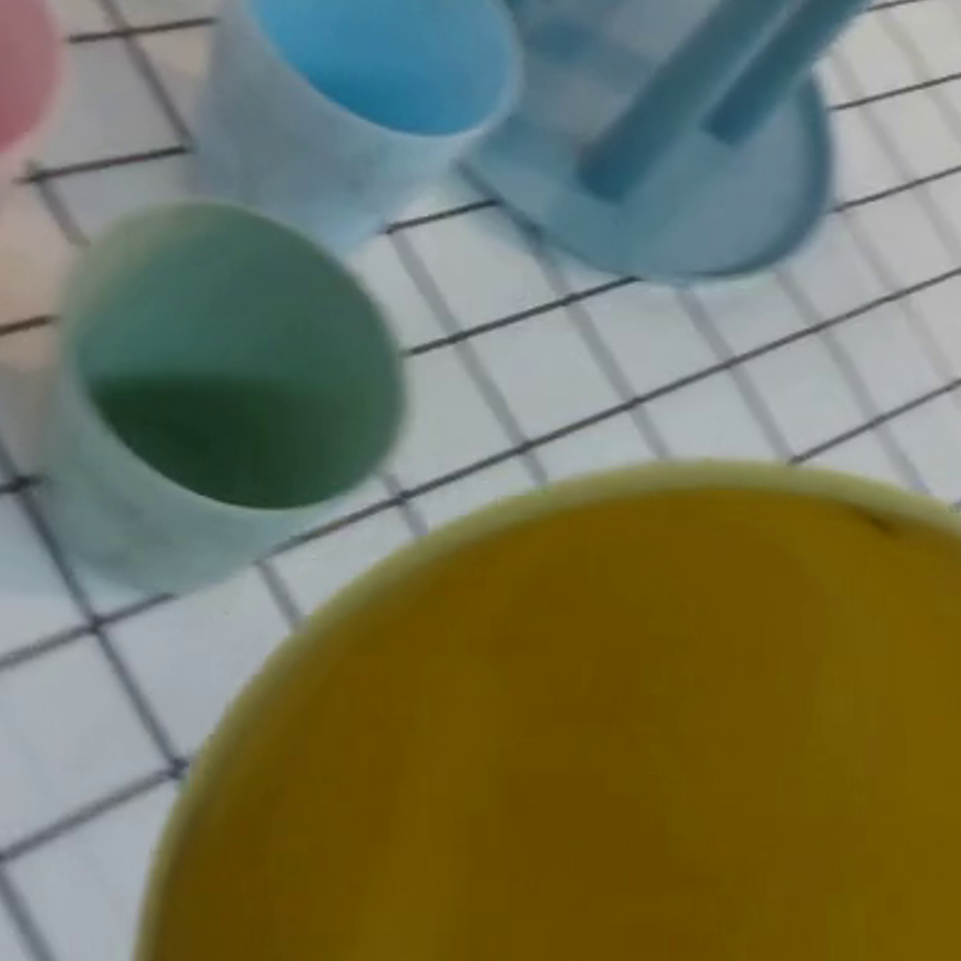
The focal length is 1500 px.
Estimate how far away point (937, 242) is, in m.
0.611
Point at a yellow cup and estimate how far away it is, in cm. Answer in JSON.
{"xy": [641, 792], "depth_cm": 16.1}
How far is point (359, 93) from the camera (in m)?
0.449
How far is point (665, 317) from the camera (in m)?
0.519
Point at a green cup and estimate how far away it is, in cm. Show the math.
Location: (230, 382)
Edges: (202, 583), (254, 216)
Size in the image = sqrt((254 - 202)**2 + (583 - 216)**2) = 371 px
Physical size ~ 9.5 cm
Distance = focal length * physical size / size in the image = 1500 * 9.5 / 371 = 38.4 cm
